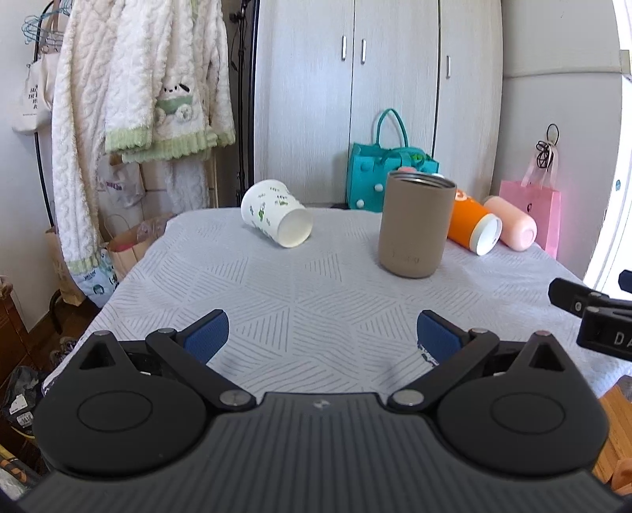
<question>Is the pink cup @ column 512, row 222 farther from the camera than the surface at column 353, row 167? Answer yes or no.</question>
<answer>no</answer>
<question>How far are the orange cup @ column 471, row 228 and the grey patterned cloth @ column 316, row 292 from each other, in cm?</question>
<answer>Looks like 22.9 centimetres.</answer>
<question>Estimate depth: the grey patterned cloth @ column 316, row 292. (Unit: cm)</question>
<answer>Around 27.3 centimetres.</answer>
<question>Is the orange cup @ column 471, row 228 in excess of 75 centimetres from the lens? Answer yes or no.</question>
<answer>no</answer>
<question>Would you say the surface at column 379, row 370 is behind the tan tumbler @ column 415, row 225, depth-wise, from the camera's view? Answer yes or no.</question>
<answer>no</answer>
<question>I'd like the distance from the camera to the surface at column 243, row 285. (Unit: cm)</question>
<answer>The surface at column 243, row 285 sits about 27.7 centimetres away.</answer>
